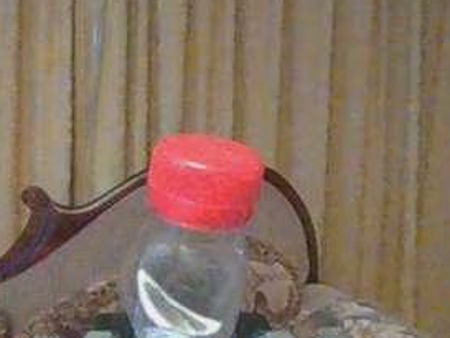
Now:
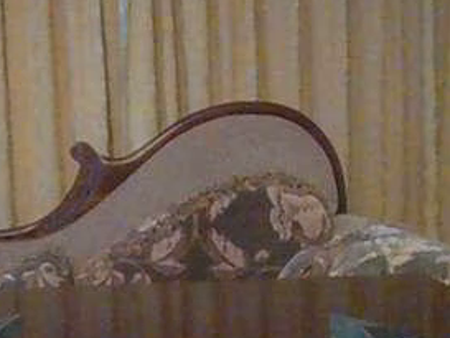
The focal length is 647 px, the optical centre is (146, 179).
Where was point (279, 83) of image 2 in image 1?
[256, 137]
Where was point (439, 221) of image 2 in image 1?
[416, 293]
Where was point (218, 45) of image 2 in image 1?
[194, 91]
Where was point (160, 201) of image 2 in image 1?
[114, 259]
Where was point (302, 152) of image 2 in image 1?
[273, 214]
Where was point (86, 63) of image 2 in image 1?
[52, 100]
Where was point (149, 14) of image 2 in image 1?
[123, 53]
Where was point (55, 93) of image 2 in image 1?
[17, 129]
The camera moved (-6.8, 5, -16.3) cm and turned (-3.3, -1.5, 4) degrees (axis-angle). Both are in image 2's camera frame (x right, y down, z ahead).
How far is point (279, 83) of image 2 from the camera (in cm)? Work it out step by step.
Match in image 1: (256, 137)
Lens distortion: small
With the camera's turn undone = (256, 137) rotated by (3.3, 1.5, -4) degrees = (270, 91)
Disparity in x = 270 - 279 = -9 px, too small to triangulate
Estimated depth: about 254.5 cm
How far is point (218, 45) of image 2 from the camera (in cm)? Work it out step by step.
Match in image 1: (194, 91)
Lens distortion: small
With the camera's turn undone = (194, 91) rotated by (3.3, 1.5, -4) degrees = (204, 49)
Disparity in x = 204 - 218 = -14 px
Pixels from centre = 204 - 146 = 58 px
Depth = (focal length * move right - pixels from centre * move ahead) / disparity = (647 * (-6.8) - 58 * (-16.3)) / (-14) = (-4399.6 - (-945.4)) / (-14) = -3454.2 / (-14) = 246.7 cm
